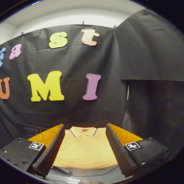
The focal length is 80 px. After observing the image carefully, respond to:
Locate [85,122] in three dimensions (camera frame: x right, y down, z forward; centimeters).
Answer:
(-6.7, 38.0, 83.6)

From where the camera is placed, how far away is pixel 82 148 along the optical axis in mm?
293

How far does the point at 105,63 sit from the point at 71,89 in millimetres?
445

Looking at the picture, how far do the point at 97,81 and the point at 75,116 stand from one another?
45.9 centimetres

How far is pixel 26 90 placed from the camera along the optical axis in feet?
2.144

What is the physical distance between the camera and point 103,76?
0.782 meters

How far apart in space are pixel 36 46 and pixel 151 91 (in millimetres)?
1151

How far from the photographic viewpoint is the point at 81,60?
2.362 ft

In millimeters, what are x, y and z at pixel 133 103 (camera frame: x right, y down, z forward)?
(357, 113, 640)

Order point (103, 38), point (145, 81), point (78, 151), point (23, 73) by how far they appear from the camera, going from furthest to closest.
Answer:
1. point (103, 38)
2. point (23, 73)
3. point (145, 81)
4. point (78, 151)

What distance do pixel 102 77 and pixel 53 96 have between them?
511mm

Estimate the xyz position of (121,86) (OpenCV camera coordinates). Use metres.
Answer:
(0.270, -0.053, 0.725)

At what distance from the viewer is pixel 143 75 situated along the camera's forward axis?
477mm

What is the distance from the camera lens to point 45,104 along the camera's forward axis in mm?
724

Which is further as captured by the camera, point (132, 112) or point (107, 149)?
point (132, 112)

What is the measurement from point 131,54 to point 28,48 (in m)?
1.035

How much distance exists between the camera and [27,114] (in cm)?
69.2

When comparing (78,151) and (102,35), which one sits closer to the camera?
(78,151)

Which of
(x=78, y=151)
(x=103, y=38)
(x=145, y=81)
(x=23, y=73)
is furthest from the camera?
(x=103, y=38)

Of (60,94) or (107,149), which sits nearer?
(107,149)

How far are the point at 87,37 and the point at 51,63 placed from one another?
49.7 centimetres

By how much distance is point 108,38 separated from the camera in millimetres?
713

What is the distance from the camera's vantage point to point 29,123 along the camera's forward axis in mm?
709
